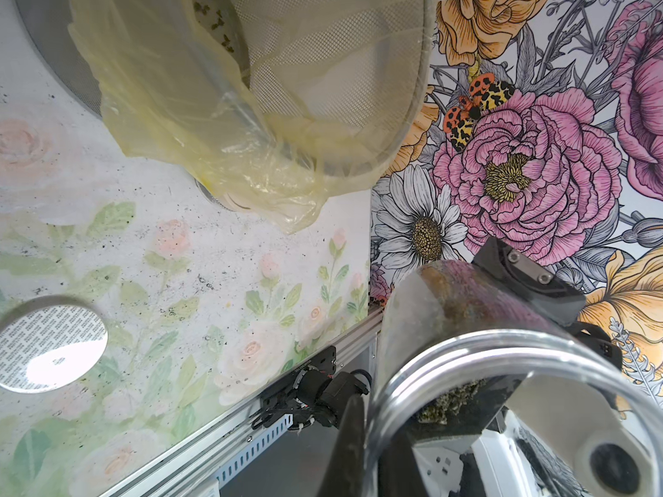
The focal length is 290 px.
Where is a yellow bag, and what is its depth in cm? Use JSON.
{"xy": [292, 141], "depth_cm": 16.8}
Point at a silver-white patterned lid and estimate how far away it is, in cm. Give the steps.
Location: (48, 347)
Edge pixels: (32, 310), (61, 386)
Apparent size = sqrt((61 - 32)^2 + (386 - 310)^2) = 81 px
True size: about 8.1 cm
Distance from the camera = focal length * true size / apparent size = 290 * 8.1 / 81 = 29.0 cm
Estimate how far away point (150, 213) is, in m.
0.349
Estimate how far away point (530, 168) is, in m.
0.598
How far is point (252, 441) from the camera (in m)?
0.528
